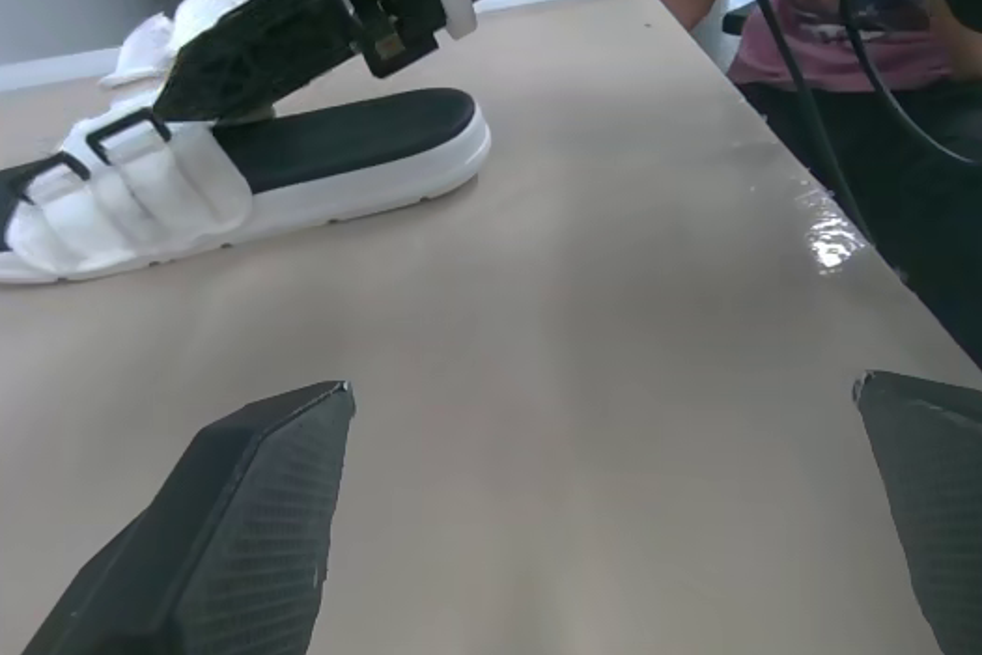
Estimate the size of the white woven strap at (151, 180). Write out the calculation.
Physical size ≈ 8.5 cm
Opposite edges: (19, 208), (233, 163)
Size in the image = √((233 − 19)² + (208 − 163)²) = 219 px
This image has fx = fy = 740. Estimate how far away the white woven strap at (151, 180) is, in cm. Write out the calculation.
Distance from the camera = focal length × physical size ÷ size in the image = 740 × 8.5 ÷ 219 = 28.7 cm
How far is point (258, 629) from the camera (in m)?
0.07
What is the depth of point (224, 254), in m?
0.31
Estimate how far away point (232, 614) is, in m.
0.07
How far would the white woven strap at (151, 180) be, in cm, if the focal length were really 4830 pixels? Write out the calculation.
Distance from the camera = focal length × physical size ÷ size in the image = 4830 × 8.5 ÷ 219 = 187.5 cm
